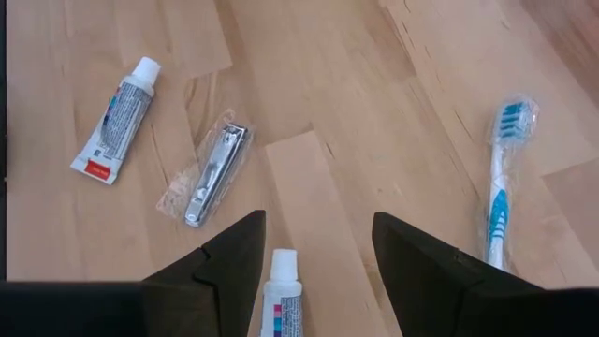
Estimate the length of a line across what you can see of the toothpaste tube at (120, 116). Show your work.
Real size ≈ 10.1 cm
Endpoints: (91, 176), (150, 58)
Size in the image = sqrt((150 - 91)^2 + (176 - 58)^2) = 132 px
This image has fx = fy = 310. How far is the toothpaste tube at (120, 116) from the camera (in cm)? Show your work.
Depth = focal length * real size / size in the image = 310 * 10.1 / 132 = 23.7 cm
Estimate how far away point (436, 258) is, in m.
0.069
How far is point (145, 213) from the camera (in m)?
0.220
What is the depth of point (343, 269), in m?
0.200
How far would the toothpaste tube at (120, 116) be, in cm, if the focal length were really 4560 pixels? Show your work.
Depth = focal length * real size / size in the image = 4560 * 10.1 / 132 = 348.9 cm
